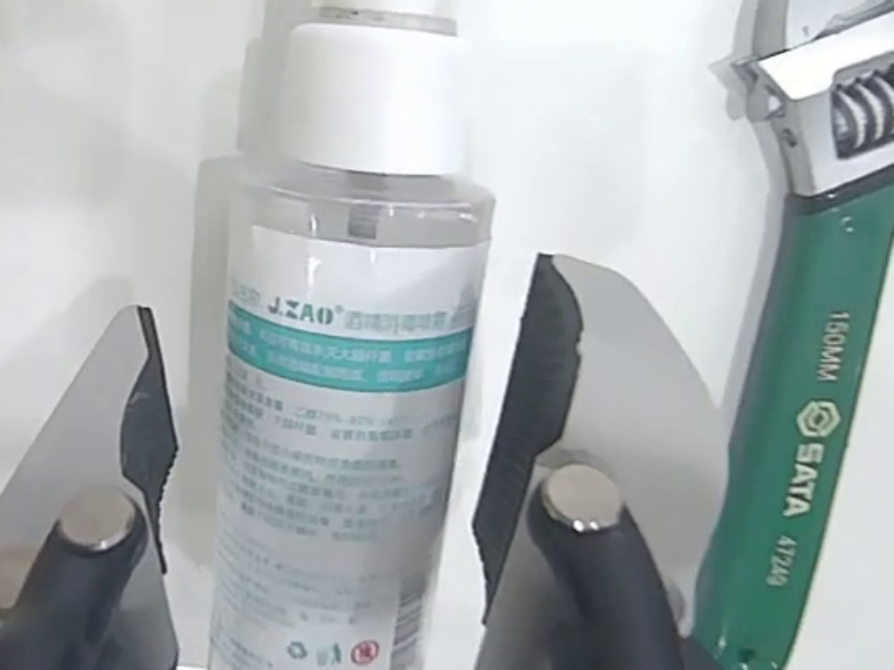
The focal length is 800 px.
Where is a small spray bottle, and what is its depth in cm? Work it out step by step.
Position in the image: (356, 243)
Opposite edges: (228, 261), (478, 300)
Apparent span = sqrt((478 - 228)^2 + (300 - 261)^2) = 253 px
True span: about 3.4 cm
Depth = focal length * true span / apparent span = 800 * 3.4 / 253 = 10.8 cm
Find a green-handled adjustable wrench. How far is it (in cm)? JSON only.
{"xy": [851, 90], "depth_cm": 12.5}
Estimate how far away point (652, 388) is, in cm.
9.6
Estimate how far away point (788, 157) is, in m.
0.133
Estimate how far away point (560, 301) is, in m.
0.107
